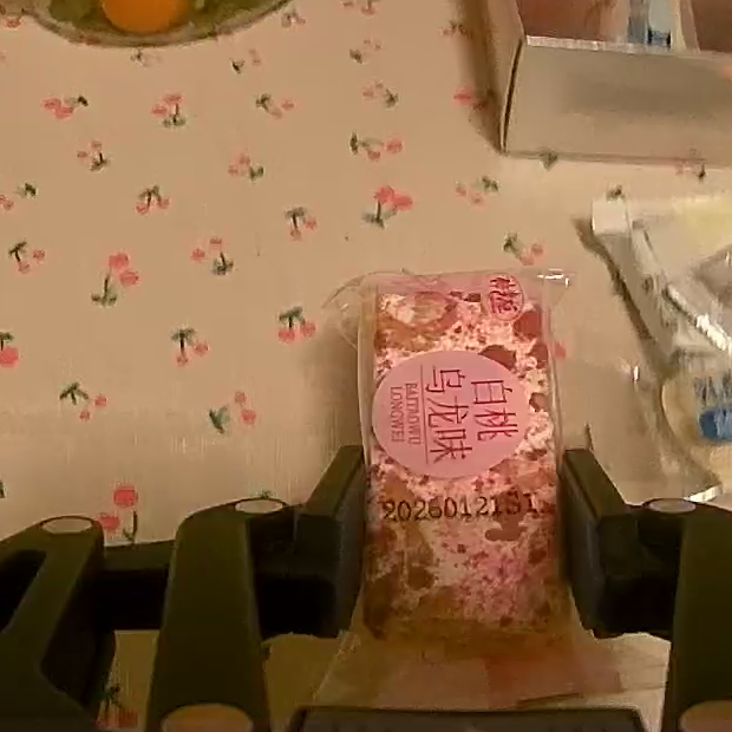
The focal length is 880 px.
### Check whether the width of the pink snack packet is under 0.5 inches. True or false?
False.

